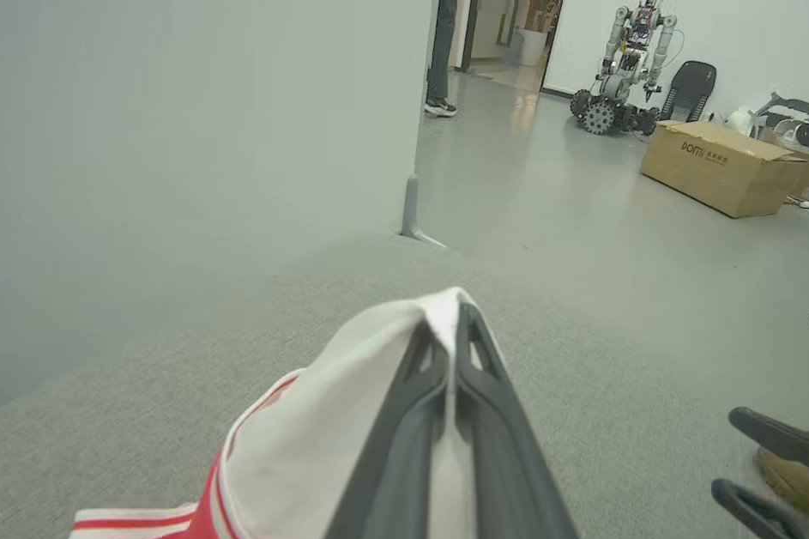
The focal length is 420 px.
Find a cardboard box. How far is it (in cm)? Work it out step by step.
Position in the image: (715, 163)
Endpoints: (655, 134), (785, 196)
Apparent size = √((785 - 655)² + (196 - 134)²) = 144 px
Actual size ≈ 73.9 cm
Depth = focal length × actual size / apparent size = 420 × 73.9 / 144 = 215.5 cm
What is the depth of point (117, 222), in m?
0.568
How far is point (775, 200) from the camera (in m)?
2.128
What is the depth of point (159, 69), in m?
0.530
